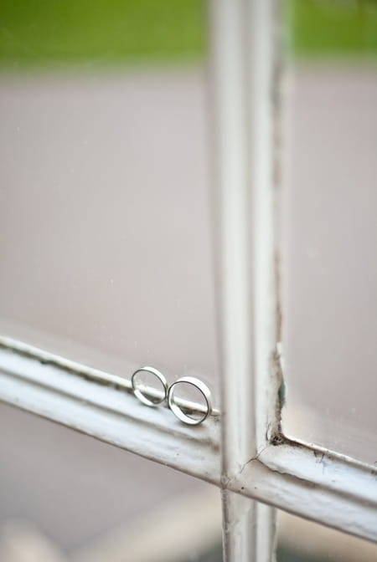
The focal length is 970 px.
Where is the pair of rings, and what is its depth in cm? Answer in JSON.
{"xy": [172, 395], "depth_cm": 42.5}
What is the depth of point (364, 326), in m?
0.418
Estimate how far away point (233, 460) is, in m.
0.400
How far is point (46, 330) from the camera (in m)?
0.470
